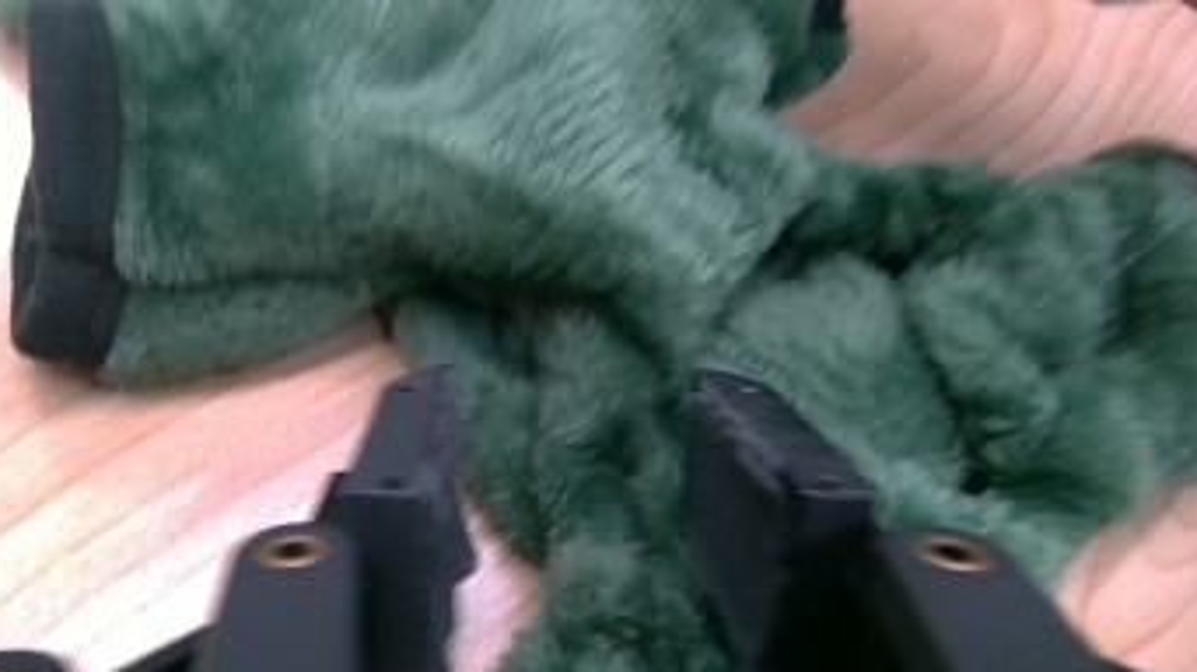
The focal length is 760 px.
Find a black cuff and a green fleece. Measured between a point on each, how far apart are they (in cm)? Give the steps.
Black cuff: pixel (68, 190), depth ≈ 10.8 cm
Green fleece: pixel (593, 439), depth ≈ 10.3 cm
Difference across the image ≈ 8.2 cm
Depth difference = 10.8 - 10.3 = 0.5 cm
Straight-line distance = sqrt(difference across the image^2 + depth difference^2) = sqrt(8.2^2 + 0.5^2) = 8.2 cm
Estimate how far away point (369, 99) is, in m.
0.12
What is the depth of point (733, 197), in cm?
12.8
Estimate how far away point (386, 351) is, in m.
0.12
